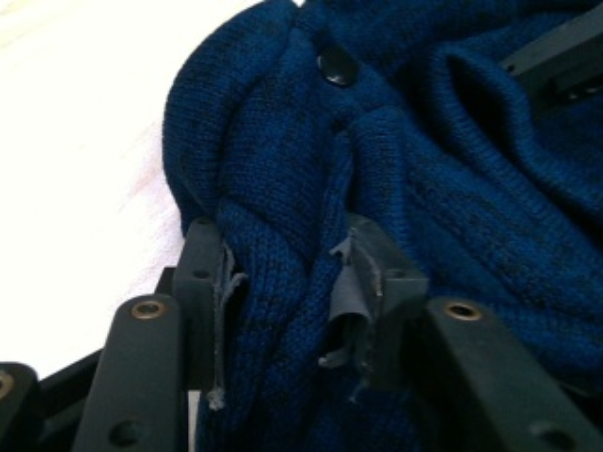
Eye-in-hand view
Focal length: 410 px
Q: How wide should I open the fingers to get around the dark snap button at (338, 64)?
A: 10 mm
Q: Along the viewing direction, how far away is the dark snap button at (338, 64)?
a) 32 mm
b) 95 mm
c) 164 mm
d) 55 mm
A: b
